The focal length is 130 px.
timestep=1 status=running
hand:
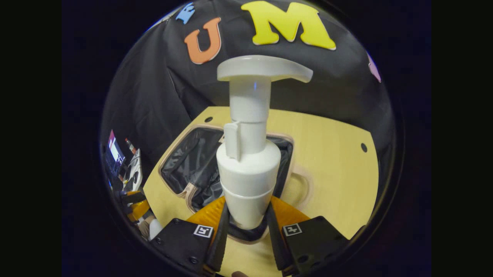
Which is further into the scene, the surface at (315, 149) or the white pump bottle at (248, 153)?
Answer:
The surface at (315, 149) is further away.
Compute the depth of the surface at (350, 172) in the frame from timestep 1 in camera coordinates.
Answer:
That's 0.305 meters.
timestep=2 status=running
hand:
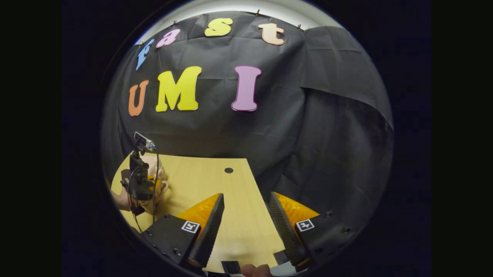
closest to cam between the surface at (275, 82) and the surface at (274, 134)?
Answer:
The surface at (275, 82) is the nearer one.
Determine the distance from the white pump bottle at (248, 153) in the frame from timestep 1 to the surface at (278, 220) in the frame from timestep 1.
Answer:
The distance is about 0.072 meters.
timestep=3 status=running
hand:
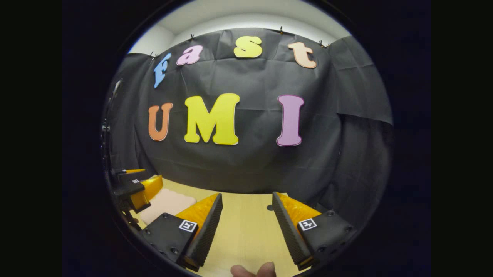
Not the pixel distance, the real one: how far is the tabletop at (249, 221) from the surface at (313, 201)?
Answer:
That's roughly 0.650 meters.
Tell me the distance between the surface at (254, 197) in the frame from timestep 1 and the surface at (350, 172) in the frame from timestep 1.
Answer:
I'd say 0.414 meters.
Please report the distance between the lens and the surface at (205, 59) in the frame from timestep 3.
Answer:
Maybe 0.622 meters.
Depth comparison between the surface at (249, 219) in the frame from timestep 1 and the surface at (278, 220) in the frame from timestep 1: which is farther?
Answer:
The surface at (249, 219) in the frame from timestep 1, by depth.
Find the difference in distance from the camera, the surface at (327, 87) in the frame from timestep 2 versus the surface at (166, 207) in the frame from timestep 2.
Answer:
0.180 meters behind.
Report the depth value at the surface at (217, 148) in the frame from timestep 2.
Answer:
That's 0.892 meters.
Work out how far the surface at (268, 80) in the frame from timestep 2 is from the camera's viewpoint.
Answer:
It's 0.712 meters away.
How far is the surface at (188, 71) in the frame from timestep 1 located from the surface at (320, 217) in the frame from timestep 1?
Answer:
Around 0.750 meters, point to point.
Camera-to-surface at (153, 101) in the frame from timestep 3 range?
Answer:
Approximately 0.734 meters.
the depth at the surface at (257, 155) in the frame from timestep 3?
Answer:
It's about 0.754 meters away.
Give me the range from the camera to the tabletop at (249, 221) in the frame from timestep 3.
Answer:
Close to 0.565 meters.
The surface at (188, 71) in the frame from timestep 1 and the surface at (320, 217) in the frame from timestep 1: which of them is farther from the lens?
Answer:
The surface at (188, 71) in the frame from timestep 1 is further.
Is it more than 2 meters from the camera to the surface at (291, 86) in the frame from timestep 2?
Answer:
no
